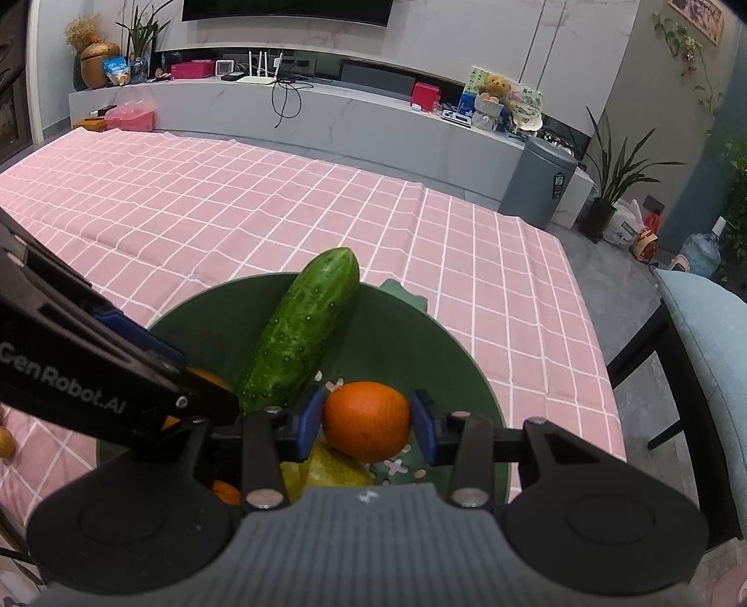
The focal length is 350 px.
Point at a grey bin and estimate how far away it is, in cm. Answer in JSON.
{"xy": [539, 180], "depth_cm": 126.0}
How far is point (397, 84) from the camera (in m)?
1.554
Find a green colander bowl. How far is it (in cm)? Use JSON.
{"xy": [420, 336], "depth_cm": 20.6}
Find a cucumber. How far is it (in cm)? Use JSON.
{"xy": [298, 327], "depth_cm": 17.4}
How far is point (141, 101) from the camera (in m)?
1.489
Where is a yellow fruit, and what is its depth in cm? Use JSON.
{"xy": [327, 469], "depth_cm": 14.0}
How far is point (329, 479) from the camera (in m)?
0.135
